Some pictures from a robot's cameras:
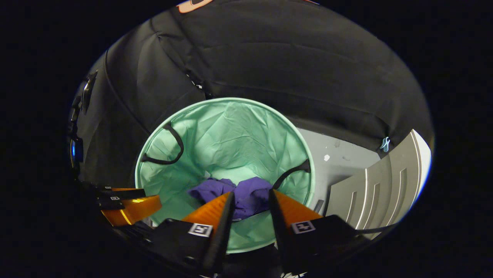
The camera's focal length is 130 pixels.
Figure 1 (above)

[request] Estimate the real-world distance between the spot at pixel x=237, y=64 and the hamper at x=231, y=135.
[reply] ~50.8 centimetres
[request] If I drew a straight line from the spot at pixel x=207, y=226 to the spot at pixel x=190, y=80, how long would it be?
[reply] ~86.2 centimetres
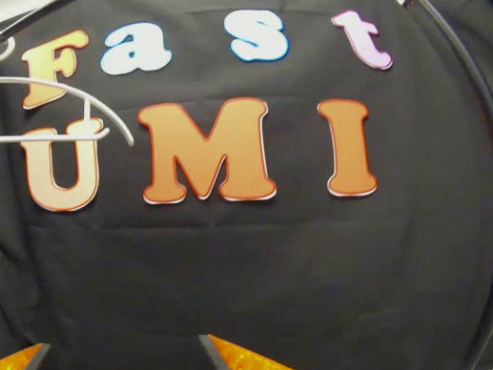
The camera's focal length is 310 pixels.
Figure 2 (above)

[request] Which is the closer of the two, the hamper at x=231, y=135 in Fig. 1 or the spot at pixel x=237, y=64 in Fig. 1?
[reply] the hamper at x=231, y=135 in Fig. 1
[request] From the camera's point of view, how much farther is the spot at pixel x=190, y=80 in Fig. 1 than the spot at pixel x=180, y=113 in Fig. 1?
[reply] ~37.7 centimetres
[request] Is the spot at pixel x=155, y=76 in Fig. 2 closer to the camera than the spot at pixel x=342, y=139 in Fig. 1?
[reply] no
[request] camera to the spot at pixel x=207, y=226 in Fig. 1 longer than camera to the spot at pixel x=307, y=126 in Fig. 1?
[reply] no
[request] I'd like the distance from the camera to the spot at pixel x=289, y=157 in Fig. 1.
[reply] ~27.3 centimetres
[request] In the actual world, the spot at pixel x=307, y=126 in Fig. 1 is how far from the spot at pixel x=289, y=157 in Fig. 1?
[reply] ~67.4 centimetres
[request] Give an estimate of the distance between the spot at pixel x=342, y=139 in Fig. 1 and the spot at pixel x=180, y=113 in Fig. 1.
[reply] ~102.4 centimetres
